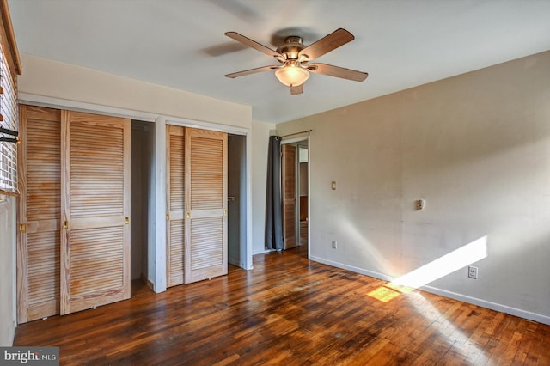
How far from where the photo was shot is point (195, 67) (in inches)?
106

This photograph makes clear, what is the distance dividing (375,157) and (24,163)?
3834 mm

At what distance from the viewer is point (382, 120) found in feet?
11.8

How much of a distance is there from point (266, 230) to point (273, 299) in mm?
2148

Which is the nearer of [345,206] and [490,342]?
[490,342]

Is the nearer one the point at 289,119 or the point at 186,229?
the point at 186,229

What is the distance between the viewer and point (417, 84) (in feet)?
10.5

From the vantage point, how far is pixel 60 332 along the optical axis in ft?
7.61

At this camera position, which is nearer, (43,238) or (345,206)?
(43,238)

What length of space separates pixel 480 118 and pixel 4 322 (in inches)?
168

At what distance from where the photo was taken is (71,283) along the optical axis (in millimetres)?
2654

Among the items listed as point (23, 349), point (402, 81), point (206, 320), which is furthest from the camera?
point (402, 81)

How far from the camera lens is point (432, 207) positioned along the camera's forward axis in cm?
313

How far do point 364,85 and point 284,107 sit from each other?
1291mm

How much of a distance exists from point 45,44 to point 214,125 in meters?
1.80

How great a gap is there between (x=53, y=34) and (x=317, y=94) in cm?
268

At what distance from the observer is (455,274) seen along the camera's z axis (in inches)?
116

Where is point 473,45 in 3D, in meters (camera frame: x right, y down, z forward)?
(1.69, -1.17, 2.29)

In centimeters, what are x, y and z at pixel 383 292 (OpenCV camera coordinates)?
(128, 129, 318)

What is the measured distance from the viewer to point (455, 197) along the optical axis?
296 centimetres

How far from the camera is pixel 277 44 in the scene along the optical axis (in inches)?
89.3

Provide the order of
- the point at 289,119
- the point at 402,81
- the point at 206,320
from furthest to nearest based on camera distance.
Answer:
the point at 289,119, the point at 402,81, the point at 206,320

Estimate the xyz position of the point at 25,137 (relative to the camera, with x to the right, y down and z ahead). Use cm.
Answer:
(-227, -41, 245)
